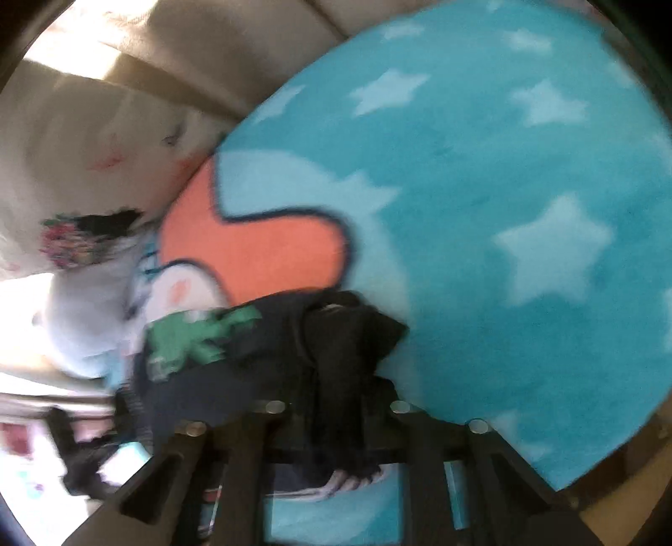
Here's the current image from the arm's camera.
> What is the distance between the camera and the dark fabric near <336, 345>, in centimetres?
11.6 cm
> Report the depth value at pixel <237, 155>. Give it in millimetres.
225 mm
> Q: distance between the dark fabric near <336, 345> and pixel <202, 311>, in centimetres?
14.5 cm
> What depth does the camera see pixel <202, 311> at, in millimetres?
205 mm
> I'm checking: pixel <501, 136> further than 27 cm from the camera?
nope
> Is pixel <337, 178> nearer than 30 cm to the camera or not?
yep
